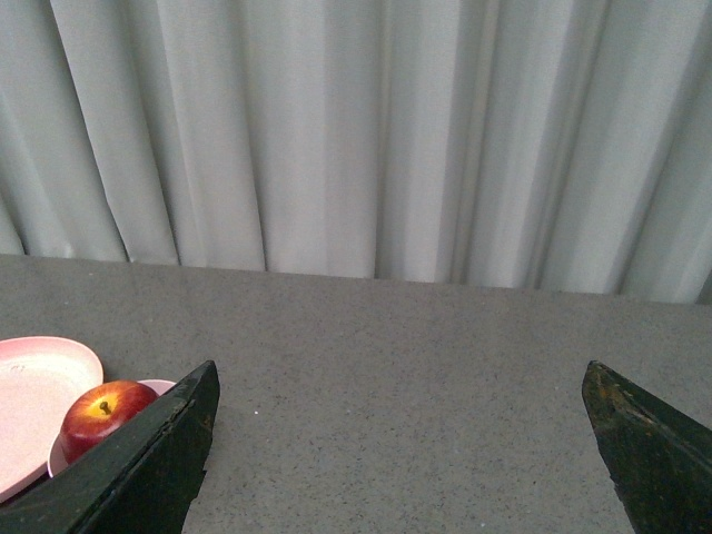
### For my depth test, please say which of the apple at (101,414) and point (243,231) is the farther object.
It's point (243,231).

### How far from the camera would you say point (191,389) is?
Looks like 8.6 centimeters.

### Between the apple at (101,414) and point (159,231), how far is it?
Somewhere around 38.6 centimeters.

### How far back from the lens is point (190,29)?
That's 51.0 centimeters.

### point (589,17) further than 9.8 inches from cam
yes

